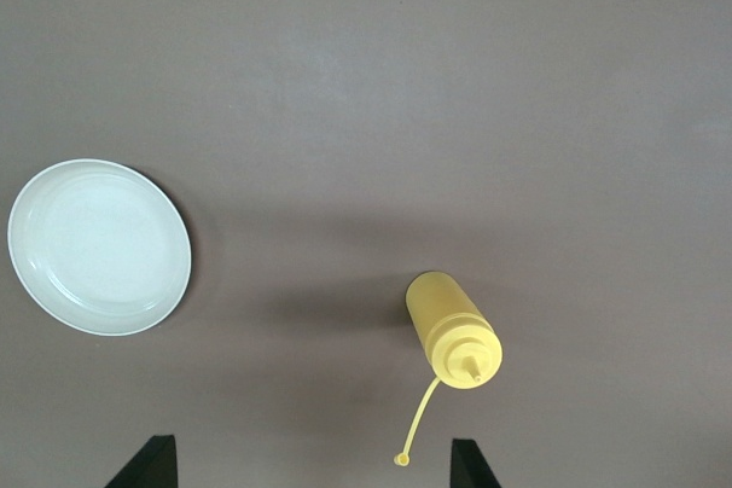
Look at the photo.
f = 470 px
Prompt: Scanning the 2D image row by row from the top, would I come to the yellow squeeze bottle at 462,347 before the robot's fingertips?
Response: yes

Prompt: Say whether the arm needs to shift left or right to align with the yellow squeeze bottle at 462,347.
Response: right

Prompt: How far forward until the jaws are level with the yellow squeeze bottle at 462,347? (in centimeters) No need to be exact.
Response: 23 cm

